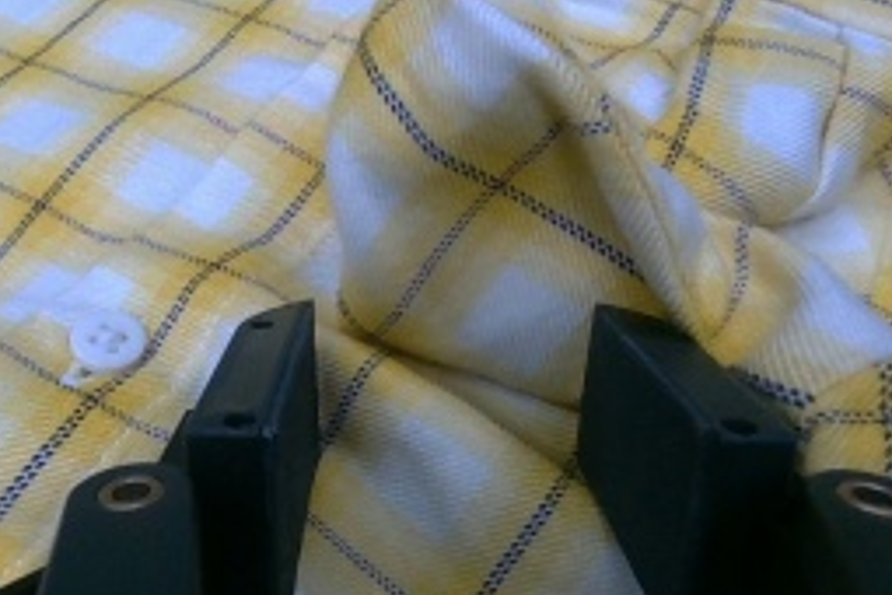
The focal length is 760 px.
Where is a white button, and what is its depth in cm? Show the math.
Location: (106, 334)
Opposite edges: (71, 343), (145, 343)
Span in the image = 145 - 71 = 74 px
True span ≈ 1.1 cm
Distance from the camera = focal length · true span / span in the image = 760 · 1.1 / 74 = 11.3 cm
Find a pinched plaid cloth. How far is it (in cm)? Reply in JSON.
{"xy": [5, 127], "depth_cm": 13.8}
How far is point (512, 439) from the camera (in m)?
0.106
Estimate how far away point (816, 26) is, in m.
0.119
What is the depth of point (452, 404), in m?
0.108
